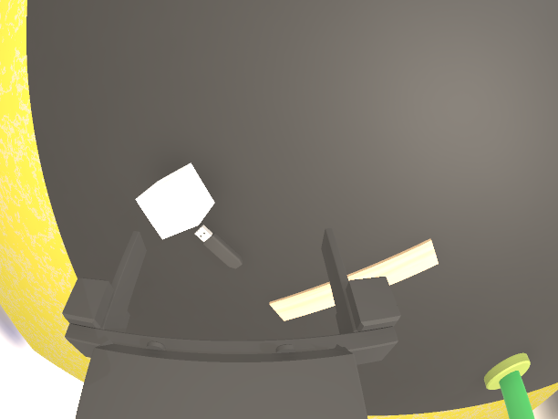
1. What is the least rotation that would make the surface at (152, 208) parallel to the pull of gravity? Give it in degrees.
90°
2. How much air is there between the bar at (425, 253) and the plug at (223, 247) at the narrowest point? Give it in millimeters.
57 millimeters
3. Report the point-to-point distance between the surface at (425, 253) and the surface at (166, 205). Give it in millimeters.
224 millimeters
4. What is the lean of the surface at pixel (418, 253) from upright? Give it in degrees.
90°
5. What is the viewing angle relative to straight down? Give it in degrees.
29°
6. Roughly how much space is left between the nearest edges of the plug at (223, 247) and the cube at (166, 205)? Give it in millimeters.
15 millimeters
